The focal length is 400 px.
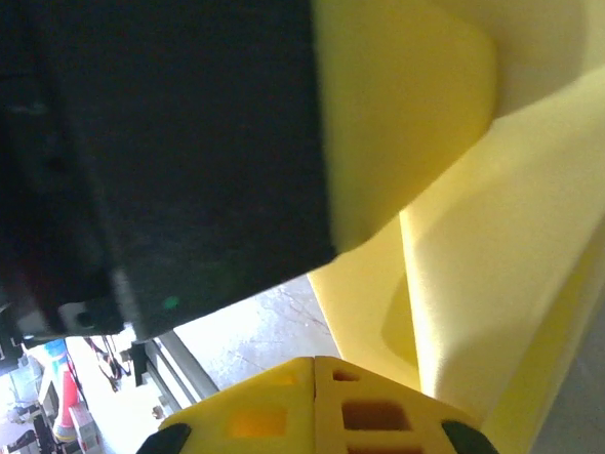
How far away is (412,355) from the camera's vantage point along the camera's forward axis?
10.1 centimetres

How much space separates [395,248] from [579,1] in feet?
0.189

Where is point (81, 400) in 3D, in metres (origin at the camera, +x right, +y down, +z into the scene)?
(-0.373, 0.293, 0.679)

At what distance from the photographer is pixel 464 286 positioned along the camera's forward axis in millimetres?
84

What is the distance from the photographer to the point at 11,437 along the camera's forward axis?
2718 mm

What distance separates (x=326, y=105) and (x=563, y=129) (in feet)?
0.140

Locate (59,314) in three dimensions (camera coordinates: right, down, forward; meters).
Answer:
(-0.038, 0.014, 0.063)

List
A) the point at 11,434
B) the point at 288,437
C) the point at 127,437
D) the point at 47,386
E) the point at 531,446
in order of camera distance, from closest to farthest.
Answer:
the point at 288,437 → the point at 531,446 → the point at 127,437 → the point at 47,386 → the point at 11,434

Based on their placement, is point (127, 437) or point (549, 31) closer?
point (549, 31)

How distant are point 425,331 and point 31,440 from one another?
347.6 centimetres

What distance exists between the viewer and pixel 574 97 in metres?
0.060

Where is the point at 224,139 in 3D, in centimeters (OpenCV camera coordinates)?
(-0.9, -1.0, 4.5)

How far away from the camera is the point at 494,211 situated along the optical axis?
7.5cm

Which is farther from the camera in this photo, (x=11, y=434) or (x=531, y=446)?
(x=11, y=434)

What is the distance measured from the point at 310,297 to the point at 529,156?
3.04 inches

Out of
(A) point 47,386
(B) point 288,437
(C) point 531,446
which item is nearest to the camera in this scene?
(B) point 288,437

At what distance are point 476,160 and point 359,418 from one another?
0.052 m

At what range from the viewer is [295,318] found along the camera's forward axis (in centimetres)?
13.6

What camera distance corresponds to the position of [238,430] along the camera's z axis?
0.228 feet

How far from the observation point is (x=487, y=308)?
0.266 feet

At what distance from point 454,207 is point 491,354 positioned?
1.25 inches

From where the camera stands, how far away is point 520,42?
0.211 feet

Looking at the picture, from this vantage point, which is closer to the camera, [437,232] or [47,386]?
[437,232]
